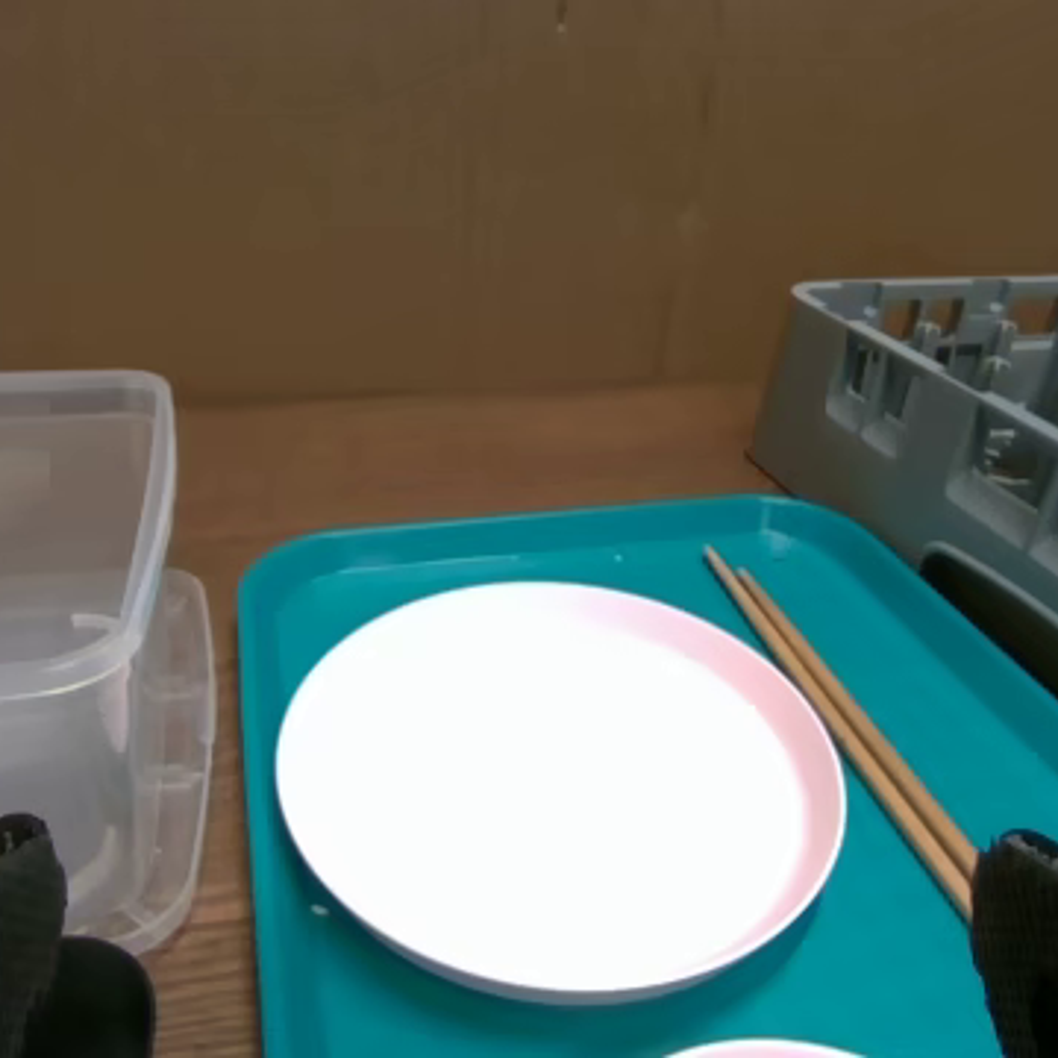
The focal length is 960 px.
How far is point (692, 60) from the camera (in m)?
0.566
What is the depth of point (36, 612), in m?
0.385
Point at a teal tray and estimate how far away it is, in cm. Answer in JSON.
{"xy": [862, 985], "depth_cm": 27.2}
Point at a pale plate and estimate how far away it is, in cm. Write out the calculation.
Location: (562, 794)
Edge pixels: (279, 737), (836, 848)
Apparent size = √((836 − 279)² + (848 − 737)²) = 568 px
Actual size ≈ 18.2 cm
Depth = focal length × actual size / apparent size = 960 × 18.2 / 568 = 30.8 cm
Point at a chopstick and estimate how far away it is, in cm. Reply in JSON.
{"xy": [921, 821], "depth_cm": 32.3}
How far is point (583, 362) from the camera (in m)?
0.645
